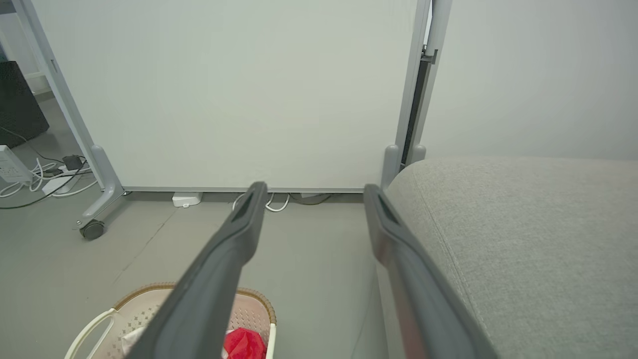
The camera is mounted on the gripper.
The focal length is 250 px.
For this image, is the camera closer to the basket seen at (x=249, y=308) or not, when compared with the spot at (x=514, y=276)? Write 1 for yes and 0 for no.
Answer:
0
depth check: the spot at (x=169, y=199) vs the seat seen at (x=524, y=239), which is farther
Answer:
The spot at (x=169, y=199)
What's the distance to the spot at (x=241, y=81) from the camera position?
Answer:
63.7 cm
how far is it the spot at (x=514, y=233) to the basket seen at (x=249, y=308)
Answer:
42.4 cm
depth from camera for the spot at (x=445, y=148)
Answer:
72.4 cm
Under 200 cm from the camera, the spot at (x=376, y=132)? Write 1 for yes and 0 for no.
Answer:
1
